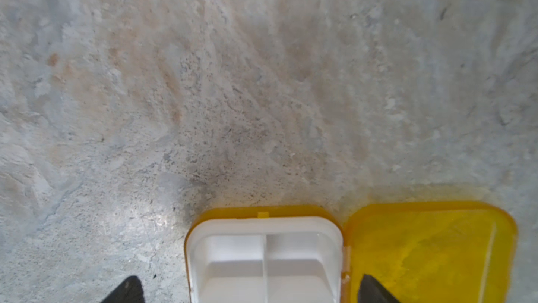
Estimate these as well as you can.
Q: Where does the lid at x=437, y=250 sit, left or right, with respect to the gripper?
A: right
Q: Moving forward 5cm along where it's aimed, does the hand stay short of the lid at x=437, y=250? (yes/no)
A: No
